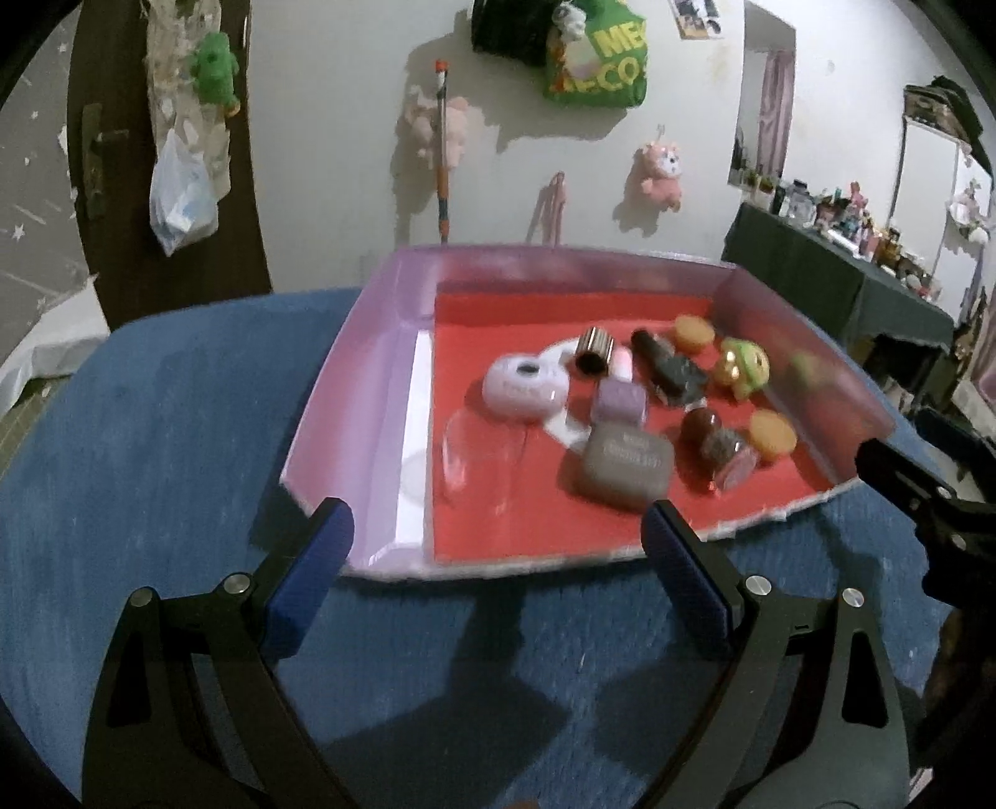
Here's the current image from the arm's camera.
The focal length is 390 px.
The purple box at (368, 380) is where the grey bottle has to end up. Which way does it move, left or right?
left
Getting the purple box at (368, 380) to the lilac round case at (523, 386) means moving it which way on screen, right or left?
right
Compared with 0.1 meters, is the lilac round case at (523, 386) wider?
no
